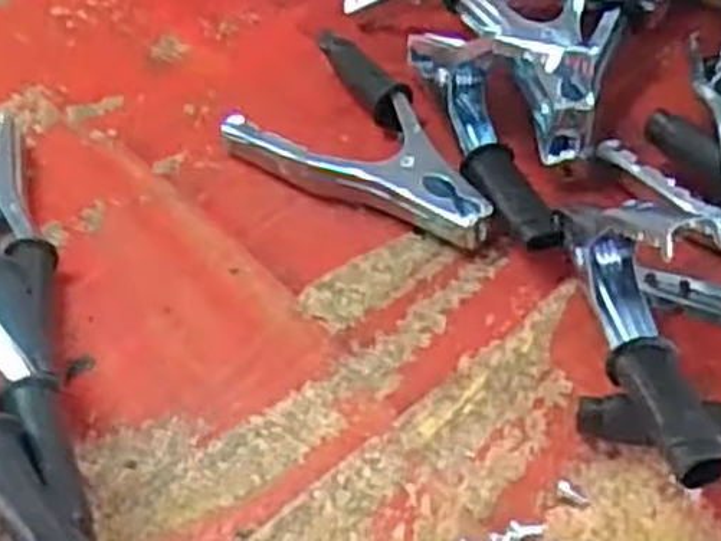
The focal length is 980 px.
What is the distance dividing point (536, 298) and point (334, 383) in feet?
0.298

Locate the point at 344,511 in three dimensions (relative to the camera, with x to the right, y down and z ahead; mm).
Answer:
(-6, 87, 354)

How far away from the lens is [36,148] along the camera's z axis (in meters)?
0.500

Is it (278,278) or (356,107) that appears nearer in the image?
(278,278)

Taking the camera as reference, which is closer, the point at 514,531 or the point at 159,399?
the point at 514,531

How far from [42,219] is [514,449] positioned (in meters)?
0.248

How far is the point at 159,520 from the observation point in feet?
1.184

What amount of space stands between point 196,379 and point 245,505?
6.2 centimetres

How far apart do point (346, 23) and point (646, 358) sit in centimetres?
27.5

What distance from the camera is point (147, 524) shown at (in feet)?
1.183

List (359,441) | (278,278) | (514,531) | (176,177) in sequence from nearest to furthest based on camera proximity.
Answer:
(514,531), (359,441), (278,278), (176,177)

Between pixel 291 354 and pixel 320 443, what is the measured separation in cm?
4.4

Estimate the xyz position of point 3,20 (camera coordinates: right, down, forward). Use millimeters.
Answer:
(-207, -145, 575)

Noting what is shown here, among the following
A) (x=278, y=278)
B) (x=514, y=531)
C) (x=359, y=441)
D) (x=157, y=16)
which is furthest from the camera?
(x=157, y=16)

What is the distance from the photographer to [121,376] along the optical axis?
0.403 m

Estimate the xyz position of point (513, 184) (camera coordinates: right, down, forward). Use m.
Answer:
(0.066, -0.037, 0.422)

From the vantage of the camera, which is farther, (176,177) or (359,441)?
(176,177)

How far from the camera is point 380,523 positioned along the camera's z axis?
0.349 m

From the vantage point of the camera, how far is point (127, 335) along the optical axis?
416 mm

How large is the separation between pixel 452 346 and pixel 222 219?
0.128 m

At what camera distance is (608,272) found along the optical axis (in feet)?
1.213

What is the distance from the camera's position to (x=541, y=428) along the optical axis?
0.366 metres

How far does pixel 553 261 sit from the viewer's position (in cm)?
41.4
